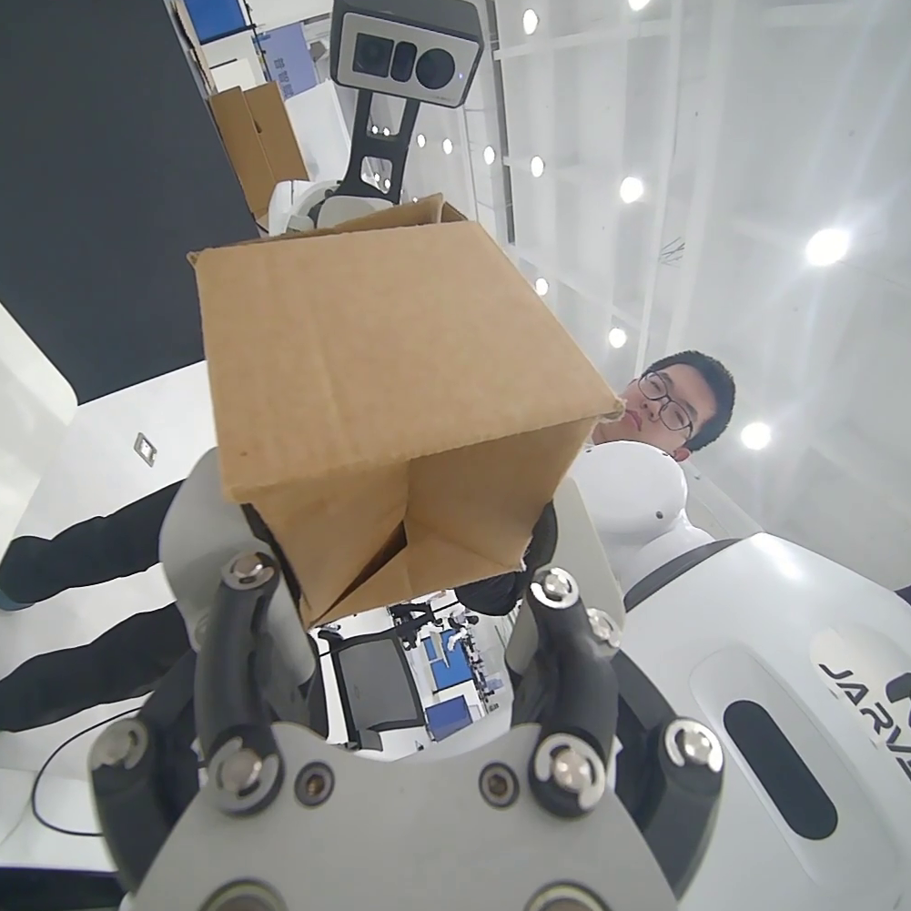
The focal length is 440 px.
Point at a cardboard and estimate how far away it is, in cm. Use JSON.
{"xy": [404, 405], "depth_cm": 8.4}
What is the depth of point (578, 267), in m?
5.171
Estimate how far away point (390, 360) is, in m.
0.091
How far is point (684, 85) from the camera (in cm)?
310.6
